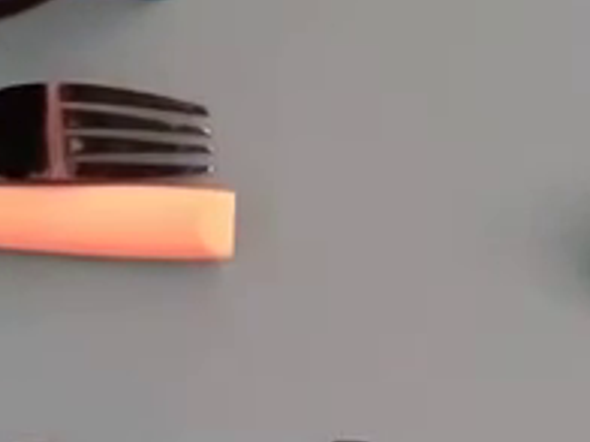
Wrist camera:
Work out which of the spot at pixel [588, 326] and the spot at pixel [73, 422] is closer to the camera. -> The spot at pixel [73, 422].
Work out which of the spot at pixel [16, 431] and the spot at pixel [456, 263] is closer to the camera. -> The spot at pixel [16, 431].
Judge whether the spot at pixel [248, 296] lies more than 10 centimetres away from the camera. -> Yes.
Estimate the camera's range to the spot at pixel [543, 142]. Answer in centimetres. -> Around 31.1 centimetres.
